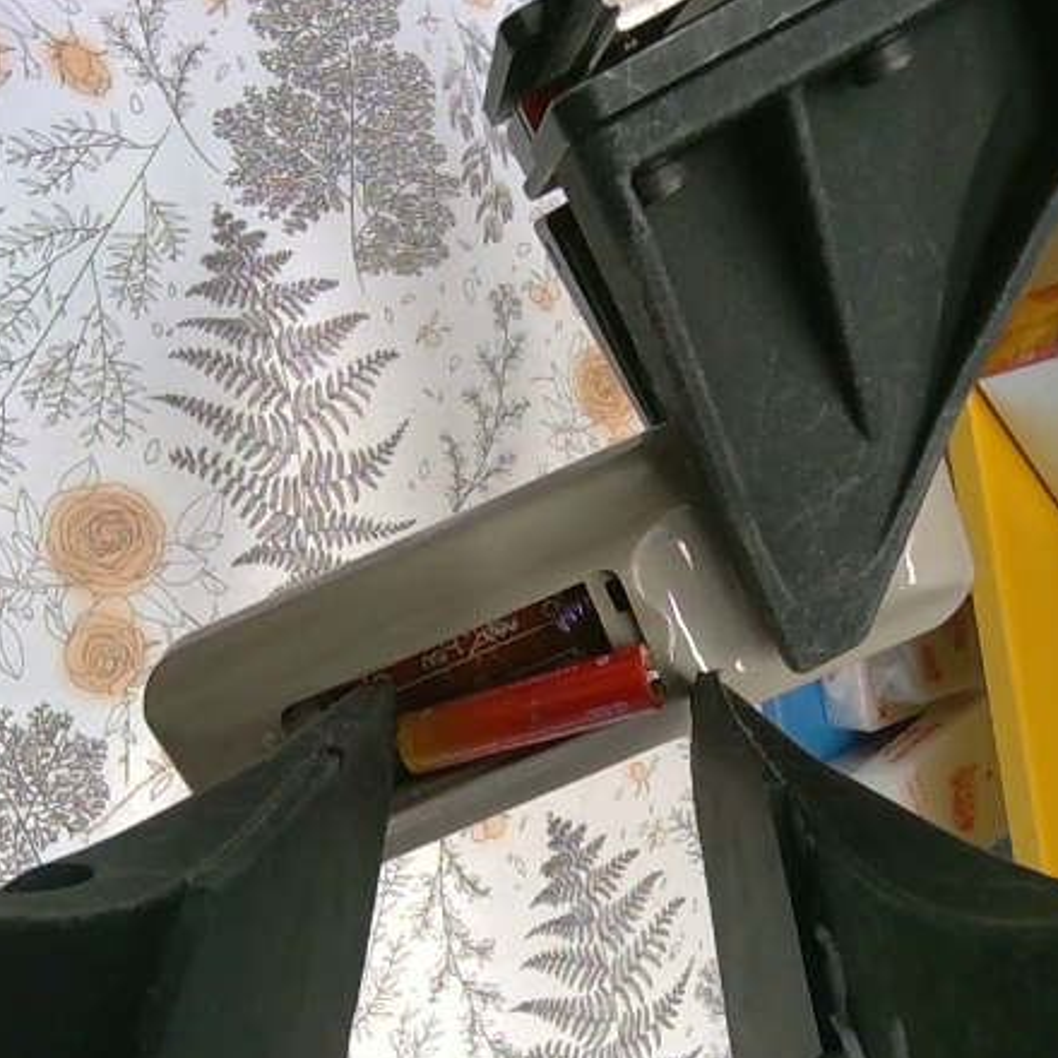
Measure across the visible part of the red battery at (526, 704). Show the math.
True size: about 1.0 cm
Endpoints: (520, 681), (538, 744)
Apparent size = sqrt((538 - 520)^2 + (744 - 681)^2) = 66 px
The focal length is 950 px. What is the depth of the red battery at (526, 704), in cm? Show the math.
Distance = focal length * true size / apparent size = 950 * 1.0 / 66 = 14.4 cm
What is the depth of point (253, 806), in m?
0.093
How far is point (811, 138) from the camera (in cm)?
11.2
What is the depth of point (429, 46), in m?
0.424
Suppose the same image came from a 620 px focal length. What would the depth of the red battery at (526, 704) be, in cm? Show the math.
Distance = focal length * true size / apparent size = 620 * 1.0 / 66 = 9.4 cm
